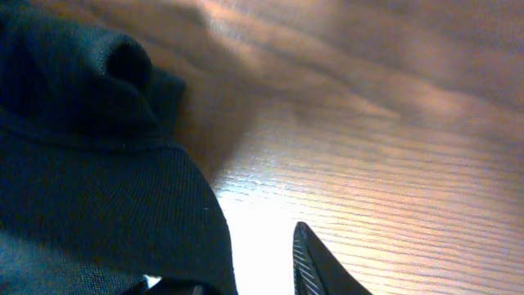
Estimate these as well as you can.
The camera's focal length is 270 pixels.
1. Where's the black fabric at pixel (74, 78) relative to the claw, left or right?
left
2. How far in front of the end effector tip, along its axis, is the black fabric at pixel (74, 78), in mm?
37
